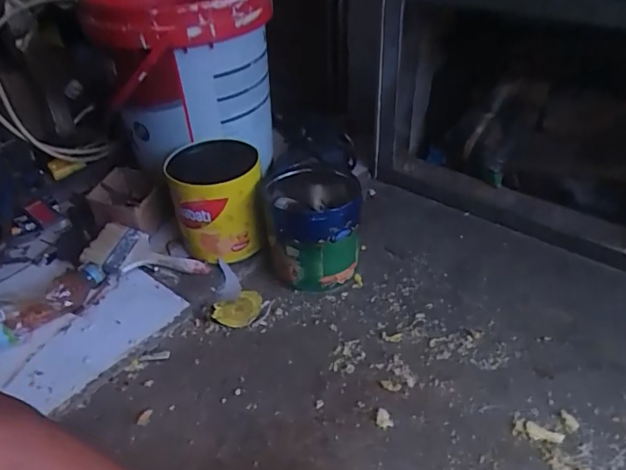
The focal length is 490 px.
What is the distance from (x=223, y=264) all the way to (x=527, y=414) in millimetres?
479

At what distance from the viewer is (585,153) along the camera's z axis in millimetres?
853

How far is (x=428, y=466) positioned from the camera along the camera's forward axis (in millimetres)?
558

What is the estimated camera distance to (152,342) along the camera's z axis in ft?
2.304

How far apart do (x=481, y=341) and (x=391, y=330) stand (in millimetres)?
124

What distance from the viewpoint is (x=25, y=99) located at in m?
1.016

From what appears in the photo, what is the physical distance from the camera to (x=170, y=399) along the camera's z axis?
636 millimetres

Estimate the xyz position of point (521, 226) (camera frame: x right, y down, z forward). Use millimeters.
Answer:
(360, -14, 850)

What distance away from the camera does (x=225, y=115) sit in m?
0.780

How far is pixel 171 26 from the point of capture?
2.215 feet

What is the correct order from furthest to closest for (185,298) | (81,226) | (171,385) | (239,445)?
1. (81,226)
2. (185,298)
3. (171,385)
4. (239,445)

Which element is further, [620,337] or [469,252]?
[469,252]

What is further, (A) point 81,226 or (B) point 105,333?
(A) point 81,226

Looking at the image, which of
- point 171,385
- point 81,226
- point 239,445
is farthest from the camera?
point 81,226

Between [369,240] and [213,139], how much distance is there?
31.8 cm

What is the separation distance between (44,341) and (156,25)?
1.523 ft

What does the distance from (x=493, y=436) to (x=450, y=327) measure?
165 millimetres

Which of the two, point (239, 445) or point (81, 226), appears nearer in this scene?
point (239, 445)

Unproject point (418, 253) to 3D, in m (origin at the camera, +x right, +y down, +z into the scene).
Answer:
(0.179, 0.030, 0.832)

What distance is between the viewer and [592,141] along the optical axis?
33.30 inches

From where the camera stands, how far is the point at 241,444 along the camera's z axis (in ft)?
1.919

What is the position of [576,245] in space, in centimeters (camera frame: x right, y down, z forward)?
(43.0, 1.7, 80.6)

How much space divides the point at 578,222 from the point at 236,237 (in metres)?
0.568
